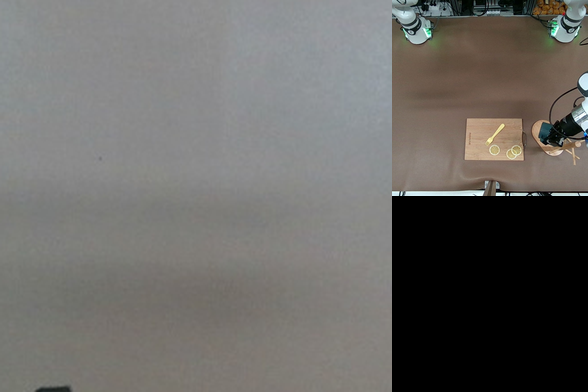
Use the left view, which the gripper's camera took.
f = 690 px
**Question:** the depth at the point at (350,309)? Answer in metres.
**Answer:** Somewhere near 0.635 metres.

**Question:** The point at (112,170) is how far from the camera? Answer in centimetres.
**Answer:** Its depth is about 66.2 centimetres.

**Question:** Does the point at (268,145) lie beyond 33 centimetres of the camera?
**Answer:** yes

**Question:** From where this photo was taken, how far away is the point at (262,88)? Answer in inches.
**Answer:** The point at (262,88) sits about 24.6 inches away.

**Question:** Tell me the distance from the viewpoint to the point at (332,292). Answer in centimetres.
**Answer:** The depth is 63.7 centimetres.

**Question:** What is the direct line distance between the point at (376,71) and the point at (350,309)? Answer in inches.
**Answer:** I'd say 8.7 inches.

